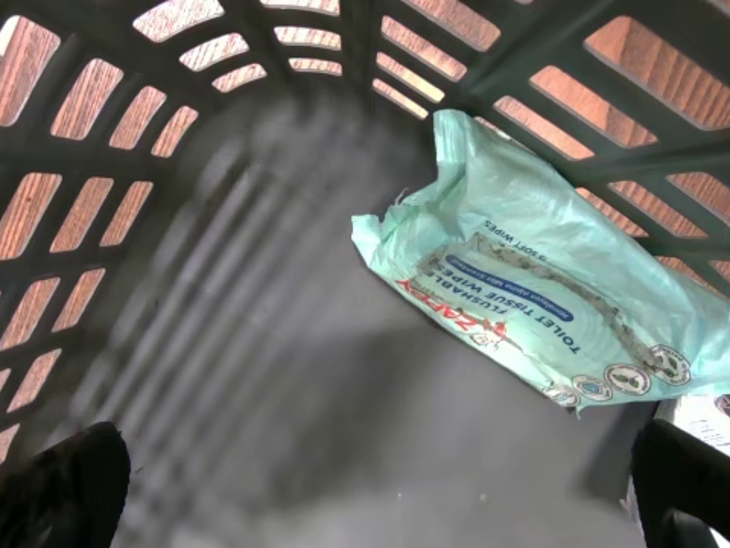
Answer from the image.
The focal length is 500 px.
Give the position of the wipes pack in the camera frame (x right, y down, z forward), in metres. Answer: (0.051, 0.005, 0.152)
